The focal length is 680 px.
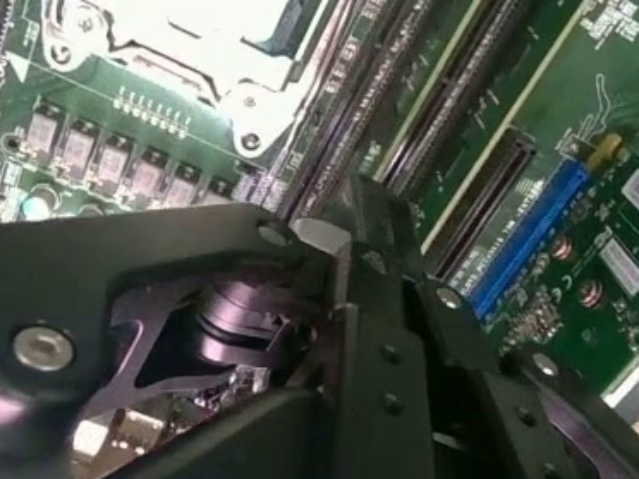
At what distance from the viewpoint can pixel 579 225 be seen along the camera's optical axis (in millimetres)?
181

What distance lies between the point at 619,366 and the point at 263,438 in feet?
0.318

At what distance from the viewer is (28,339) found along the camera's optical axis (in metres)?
0.072

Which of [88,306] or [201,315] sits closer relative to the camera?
[88,306]

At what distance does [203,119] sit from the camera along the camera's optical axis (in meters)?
0.193

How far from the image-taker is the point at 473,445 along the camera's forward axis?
0.316 ft

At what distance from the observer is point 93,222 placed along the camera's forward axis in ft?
0.319

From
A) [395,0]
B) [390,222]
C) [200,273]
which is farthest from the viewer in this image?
[395,0]

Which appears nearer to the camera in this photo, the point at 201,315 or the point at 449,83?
the point at 201,315

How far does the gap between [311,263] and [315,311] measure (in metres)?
0.012

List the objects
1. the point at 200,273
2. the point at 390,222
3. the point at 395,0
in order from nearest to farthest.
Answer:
the point at 200,273 < the point at 390,222 < the point at 395,0

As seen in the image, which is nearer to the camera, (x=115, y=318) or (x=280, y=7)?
(x=115, y=318)

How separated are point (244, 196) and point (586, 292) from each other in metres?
0.099

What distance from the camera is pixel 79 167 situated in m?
0.200

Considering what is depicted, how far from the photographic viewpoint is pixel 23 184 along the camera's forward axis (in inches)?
8.05

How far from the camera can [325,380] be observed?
0.093 metres

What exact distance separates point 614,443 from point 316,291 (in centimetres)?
5.6

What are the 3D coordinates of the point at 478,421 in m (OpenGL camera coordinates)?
(0.023, -0.026, -0.097)

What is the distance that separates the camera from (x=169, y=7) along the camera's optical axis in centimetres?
17.3

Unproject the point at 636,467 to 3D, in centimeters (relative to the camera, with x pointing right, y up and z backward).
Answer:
(5.0, -3.6, -10.5)

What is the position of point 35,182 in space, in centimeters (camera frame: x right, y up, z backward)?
(-8.5, 1.7, -20.4)

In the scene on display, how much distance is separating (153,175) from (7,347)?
134mm

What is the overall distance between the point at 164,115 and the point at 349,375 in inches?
4.99
